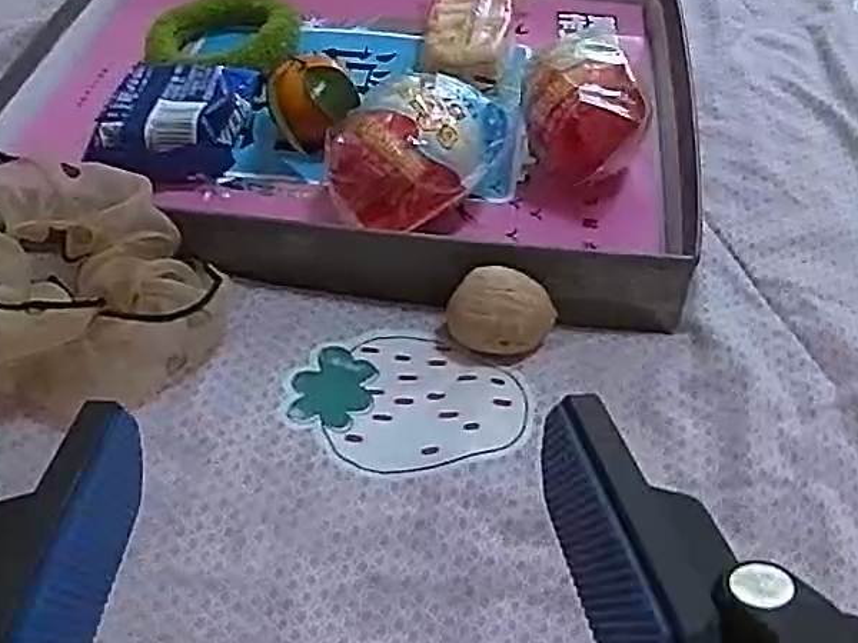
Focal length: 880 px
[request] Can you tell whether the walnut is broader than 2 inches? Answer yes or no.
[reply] no
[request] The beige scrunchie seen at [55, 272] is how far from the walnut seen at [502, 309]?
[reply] ~5.8 inches
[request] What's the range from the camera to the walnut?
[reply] ~10.7 inches
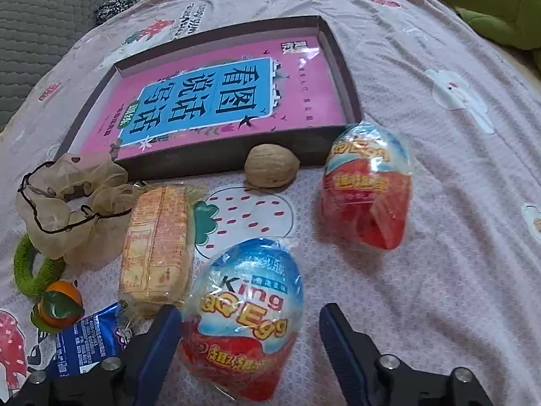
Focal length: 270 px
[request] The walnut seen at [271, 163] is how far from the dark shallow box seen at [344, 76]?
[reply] ~4.7 inches
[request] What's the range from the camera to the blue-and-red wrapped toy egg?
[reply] ~3.9 inches
